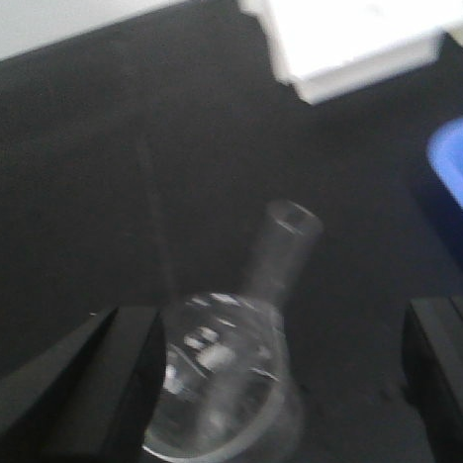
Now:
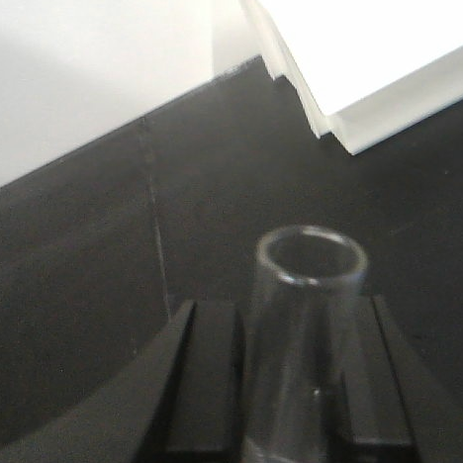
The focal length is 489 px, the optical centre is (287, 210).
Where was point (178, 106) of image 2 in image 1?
[152, 20]
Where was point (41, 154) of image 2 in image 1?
[15, 45]
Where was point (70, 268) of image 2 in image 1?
[65, 162]
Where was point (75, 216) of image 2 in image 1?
[61, 114]
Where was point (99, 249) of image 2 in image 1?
[90, 149]
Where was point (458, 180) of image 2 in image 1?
[379, 139]
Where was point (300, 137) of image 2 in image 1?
[265, 77]
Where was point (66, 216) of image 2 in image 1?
[52, 113]
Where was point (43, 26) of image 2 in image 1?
out of view
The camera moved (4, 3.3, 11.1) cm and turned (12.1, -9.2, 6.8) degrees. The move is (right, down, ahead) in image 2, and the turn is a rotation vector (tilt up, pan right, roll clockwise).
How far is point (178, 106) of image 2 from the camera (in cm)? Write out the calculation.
In image 1: (152, 20)
Lens distortion: small
With the camera's turn undone = (152, 20) rotated by (-12.1, 9.2, -6.8) degrees = (225, 147)
Disparity in x = 225 - 178 = 47 px
Pixels from centre = 225 - 287 = -62 px
Depth = (focal length * move right - pixels from centre * move ahead) / disparity = (489 * 4 - (-62) * 11.1) / 47 = (1956 - (-688.2)) / 47 = 2644.2 / 47 = 56.3 cm
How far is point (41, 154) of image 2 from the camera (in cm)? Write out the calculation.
In image 1: (15, 45)
Lens distortion: small
With the camera's turn undone = (15, 45) rotated by (-12.1, 9.2, -6.8) degrees = (109, 186)
Disparity in x = 109 - 41 = 68 px
Pixels from centre = 109 - 287 = -178 px
Depth = (focal length * move right - pixels from centre * move ahead) / disparity = (489 * 4 - (-178) * 11.1) / 68 = (1956 - (-1975.8)) / 68 = 3931.8 / 68 = 57.8 cm
